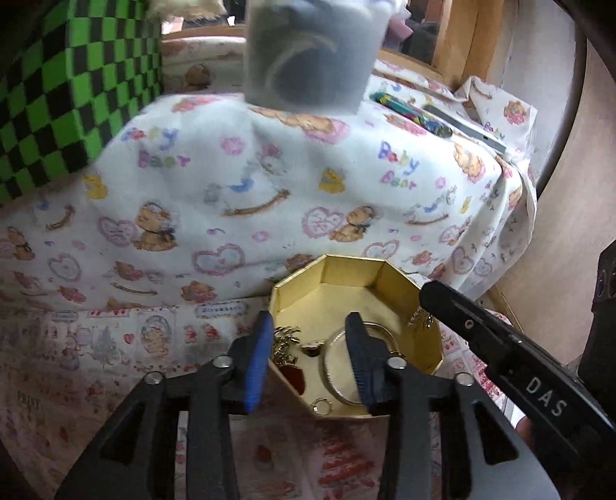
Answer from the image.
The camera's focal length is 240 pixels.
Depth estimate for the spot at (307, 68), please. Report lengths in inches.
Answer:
about 3.5 in
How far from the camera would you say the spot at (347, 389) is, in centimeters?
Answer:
about 14.5 cm
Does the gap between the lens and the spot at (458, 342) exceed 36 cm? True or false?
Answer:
false
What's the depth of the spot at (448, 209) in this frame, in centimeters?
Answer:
about 15.9 cm
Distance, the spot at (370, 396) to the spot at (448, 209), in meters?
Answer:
about 0.154 m
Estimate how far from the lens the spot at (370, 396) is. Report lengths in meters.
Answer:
about 0.065 m
